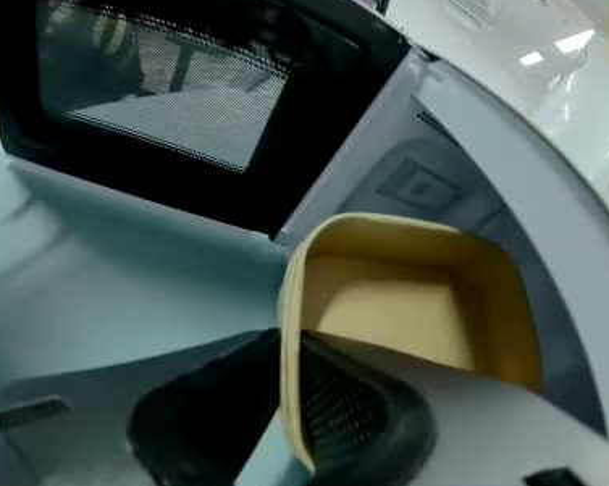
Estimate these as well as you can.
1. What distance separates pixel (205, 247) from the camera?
268 mm
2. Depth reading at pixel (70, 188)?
208 mm
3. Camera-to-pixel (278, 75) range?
142 mm
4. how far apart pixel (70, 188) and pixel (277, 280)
270 mm
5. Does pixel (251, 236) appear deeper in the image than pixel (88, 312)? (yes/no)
Yes
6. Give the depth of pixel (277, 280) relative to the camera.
293 mm
